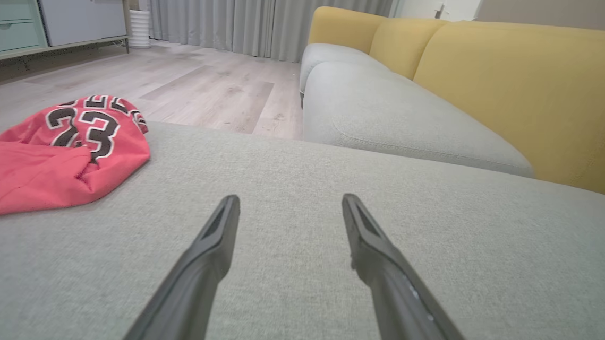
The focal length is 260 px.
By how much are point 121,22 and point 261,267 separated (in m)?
2.997

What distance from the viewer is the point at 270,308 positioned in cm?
17.7

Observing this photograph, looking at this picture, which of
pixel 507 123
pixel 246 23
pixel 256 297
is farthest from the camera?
pixel 246 23

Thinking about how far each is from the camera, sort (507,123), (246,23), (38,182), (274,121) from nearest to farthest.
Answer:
(38,182) < (507,123) < (274,121) < (246,23)

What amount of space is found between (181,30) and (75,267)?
397.8 cm

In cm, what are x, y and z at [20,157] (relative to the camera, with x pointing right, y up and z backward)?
(-30.6, 1.5, -25.6)

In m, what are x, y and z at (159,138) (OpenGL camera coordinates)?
(-0.211, 0.046, -0.373)

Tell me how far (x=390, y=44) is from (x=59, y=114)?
2233mm

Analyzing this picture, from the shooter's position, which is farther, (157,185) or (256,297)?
(157,185)

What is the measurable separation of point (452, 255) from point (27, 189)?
0.405 m

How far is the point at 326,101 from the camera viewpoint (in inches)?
33.63

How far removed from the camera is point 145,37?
2.746 metres

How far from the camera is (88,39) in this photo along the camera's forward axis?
75.64 inches

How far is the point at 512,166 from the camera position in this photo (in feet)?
2.120

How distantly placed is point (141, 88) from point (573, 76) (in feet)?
6.632

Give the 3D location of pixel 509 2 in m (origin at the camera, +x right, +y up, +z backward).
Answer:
(1.069, 0.870, -1.365)

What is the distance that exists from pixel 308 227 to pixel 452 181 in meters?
0.259

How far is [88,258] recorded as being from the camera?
0.607 ft

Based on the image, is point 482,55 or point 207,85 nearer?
point 482,55

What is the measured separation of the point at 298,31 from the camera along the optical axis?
3.374 metres

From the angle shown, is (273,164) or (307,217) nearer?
(307,217)

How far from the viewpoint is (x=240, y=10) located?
3.262m

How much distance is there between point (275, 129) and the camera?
143.5 cm
